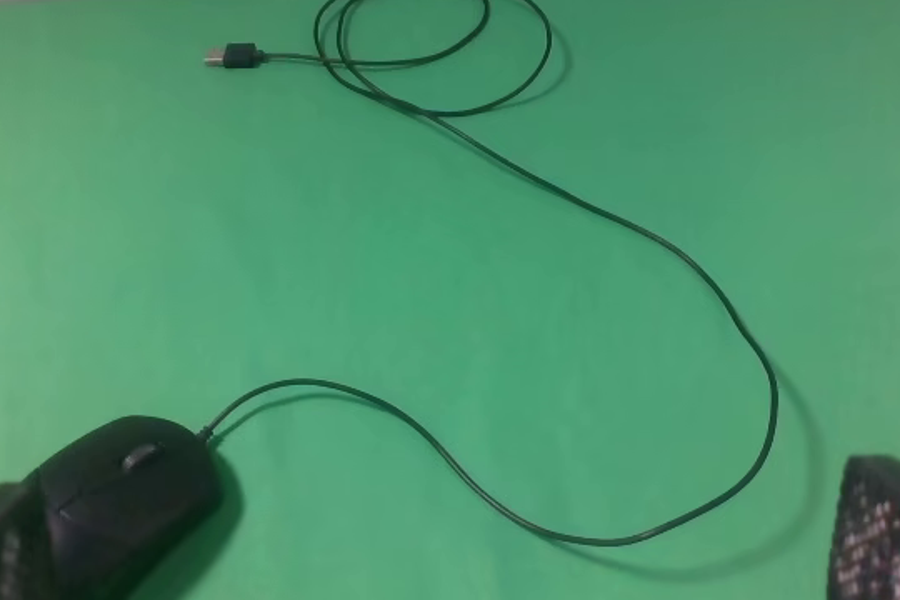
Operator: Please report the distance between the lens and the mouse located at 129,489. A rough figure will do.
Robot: 15 in
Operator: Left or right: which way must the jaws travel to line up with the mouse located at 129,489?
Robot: Left
